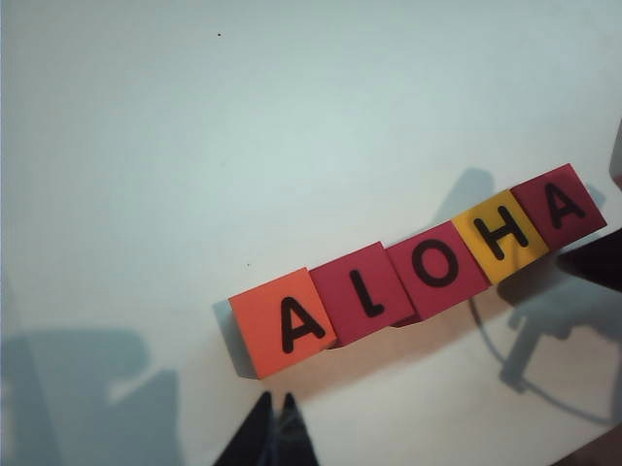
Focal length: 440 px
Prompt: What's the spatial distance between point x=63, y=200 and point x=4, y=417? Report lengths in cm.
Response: Straight line: 14.9 cm.

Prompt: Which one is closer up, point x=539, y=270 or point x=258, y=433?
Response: Point x=258, y=433 is closer to the camera.

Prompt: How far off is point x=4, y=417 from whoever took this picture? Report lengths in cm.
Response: It's 27.8 cm away.

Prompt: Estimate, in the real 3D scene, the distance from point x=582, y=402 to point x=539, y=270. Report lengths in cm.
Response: Looks like 10.0 cm.

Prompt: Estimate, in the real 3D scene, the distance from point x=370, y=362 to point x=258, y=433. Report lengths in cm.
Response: It's about 24.3 cm.

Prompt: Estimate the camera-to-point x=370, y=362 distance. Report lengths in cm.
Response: Its depth is about 31.4 cm.

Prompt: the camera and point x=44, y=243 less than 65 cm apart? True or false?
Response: True

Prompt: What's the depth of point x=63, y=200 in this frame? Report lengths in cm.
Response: It's 32.3 cm away.

